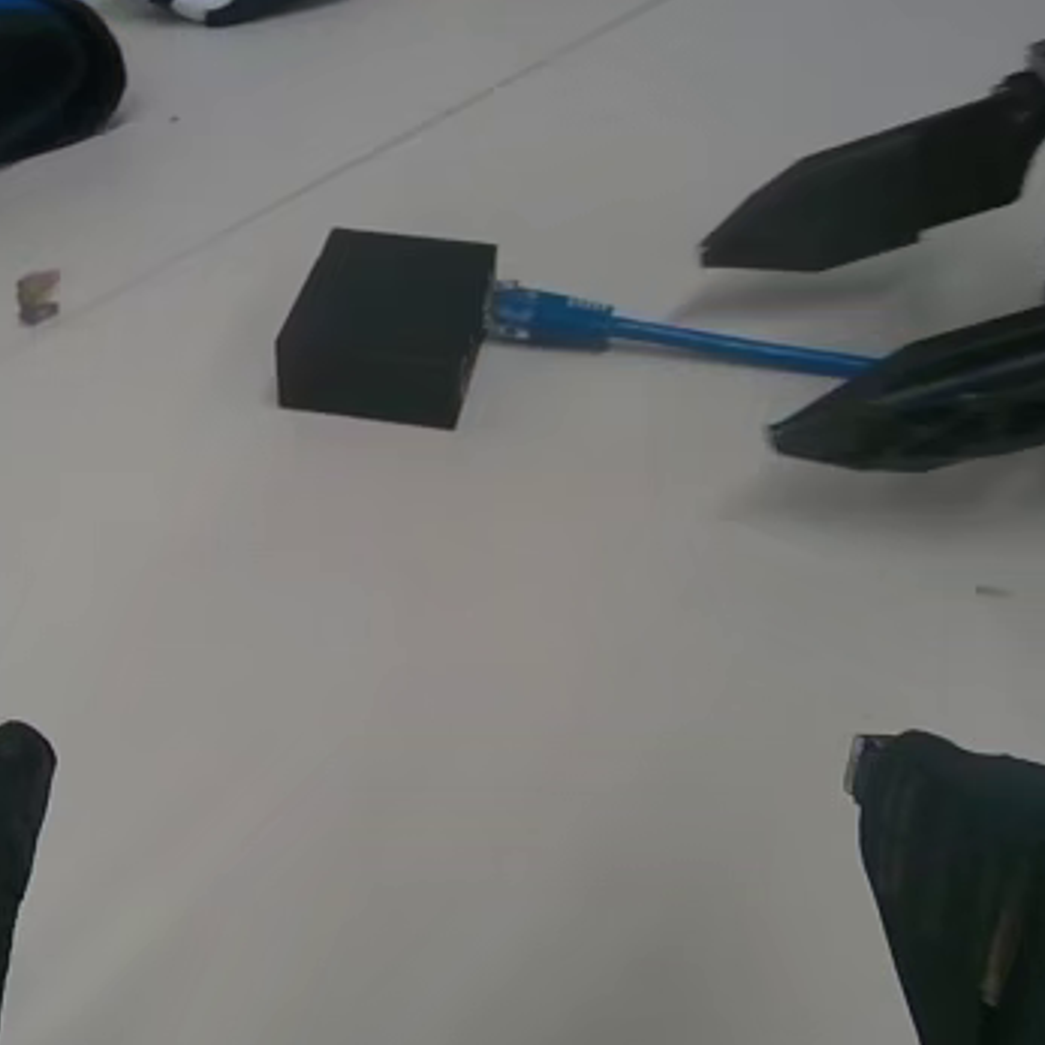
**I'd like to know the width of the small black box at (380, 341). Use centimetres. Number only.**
4.5

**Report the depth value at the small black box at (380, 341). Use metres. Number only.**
0.266

